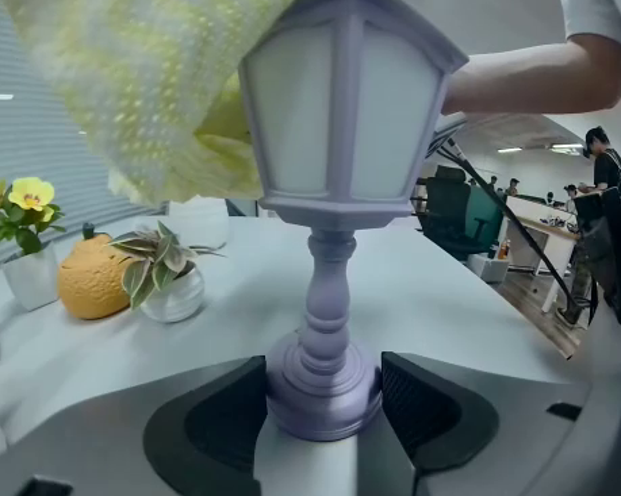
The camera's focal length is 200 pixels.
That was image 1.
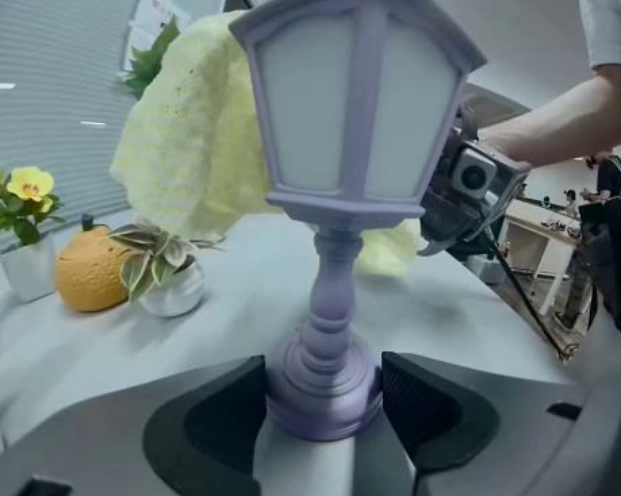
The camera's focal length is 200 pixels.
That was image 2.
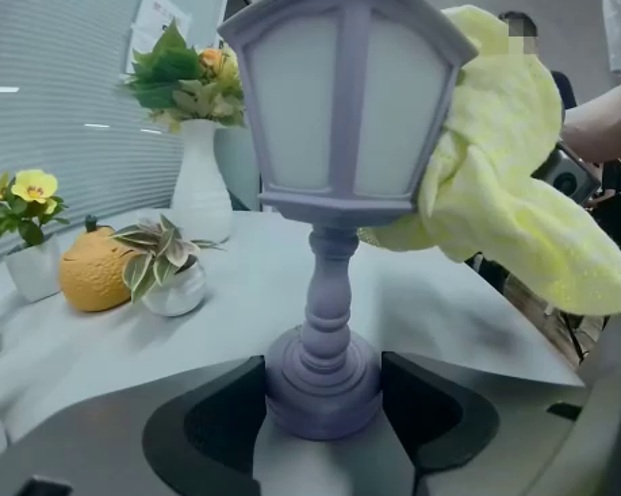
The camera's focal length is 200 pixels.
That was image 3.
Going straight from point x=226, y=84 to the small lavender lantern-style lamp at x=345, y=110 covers 321 mm.
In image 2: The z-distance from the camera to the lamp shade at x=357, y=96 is 37 mm.
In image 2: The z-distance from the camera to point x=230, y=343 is 141 mm.
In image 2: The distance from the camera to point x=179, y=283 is 148 mm.
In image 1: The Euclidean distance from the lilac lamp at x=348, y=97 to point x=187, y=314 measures 192 mm.
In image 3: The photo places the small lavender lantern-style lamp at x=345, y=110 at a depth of 39 mm.
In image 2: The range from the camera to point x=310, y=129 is 45 mm.
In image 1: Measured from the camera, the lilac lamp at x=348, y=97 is 44 mm away.
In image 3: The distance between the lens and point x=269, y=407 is 86 mm.
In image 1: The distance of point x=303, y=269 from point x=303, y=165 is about 229 mm.
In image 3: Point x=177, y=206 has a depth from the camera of 299 mm.
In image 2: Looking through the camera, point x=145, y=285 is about 120 mm away.
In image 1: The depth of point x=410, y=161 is 59 mm.
